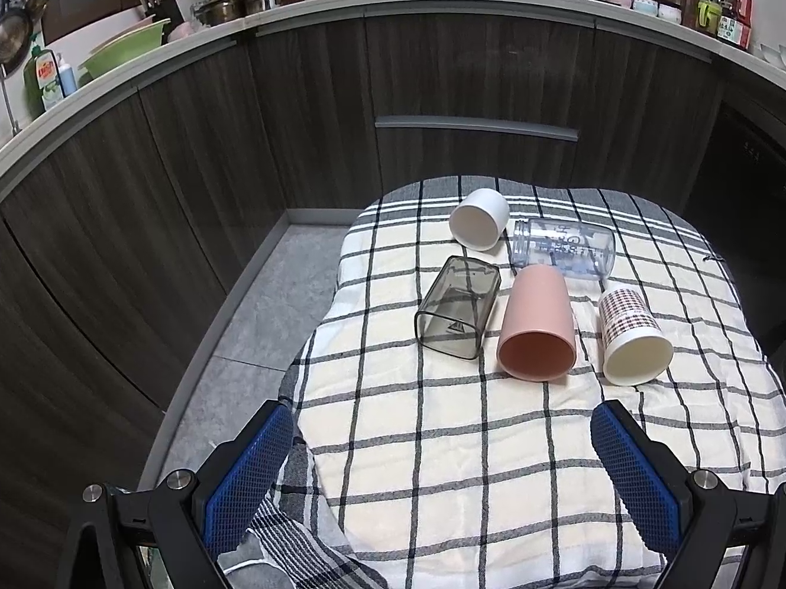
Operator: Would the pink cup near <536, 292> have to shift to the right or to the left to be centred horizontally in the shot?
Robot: left
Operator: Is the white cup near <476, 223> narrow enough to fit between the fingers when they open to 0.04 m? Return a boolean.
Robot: False
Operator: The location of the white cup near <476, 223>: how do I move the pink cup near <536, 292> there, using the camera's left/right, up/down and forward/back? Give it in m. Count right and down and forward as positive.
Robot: -0.047, -0.090, 0.107
